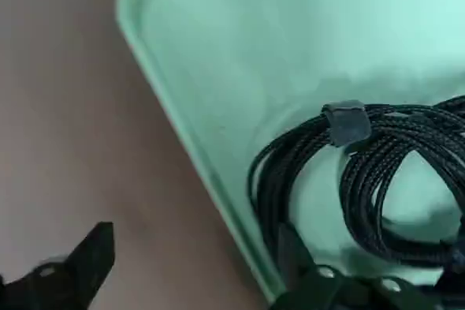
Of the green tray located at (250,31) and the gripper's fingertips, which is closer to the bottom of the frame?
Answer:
the gripper's fingertips
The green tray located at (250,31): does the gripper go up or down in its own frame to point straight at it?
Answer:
up
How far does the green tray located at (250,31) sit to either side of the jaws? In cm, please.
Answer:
right 3.2 centimetres
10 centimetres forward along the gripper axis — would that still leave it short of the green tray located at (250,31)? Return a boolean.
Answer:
false
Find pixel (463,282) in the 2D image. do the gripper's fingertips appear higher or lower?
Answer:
higher
